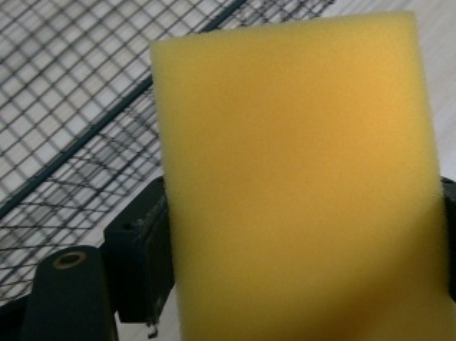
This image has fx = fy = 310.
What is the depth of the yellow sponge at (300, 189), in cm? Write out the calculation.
Physical size: about 6.8 cm
Endpoints: (170, 204), (438, 174)
Apparent size = sqrt((438 - 170)^2 + (204 - 174)^2) = 270 px
Depth = focal length * physical size / apparent size = 310 * 6.8 / 270 = 7.8 cm
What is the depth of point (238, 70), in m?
0.07
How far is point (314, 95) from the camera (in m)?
0.07
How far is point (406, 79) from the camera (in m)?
0.08
